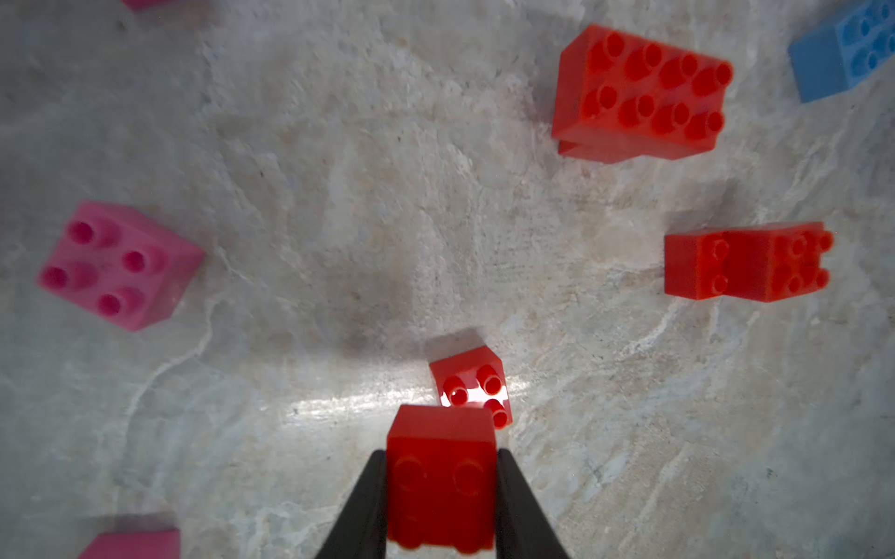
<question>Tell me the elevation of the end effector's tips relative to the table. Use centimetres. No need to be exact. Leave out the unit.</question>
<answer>6</answer>
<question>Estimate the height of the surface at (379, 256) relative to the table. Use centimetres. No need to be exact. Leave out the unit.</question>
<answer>0</answer>
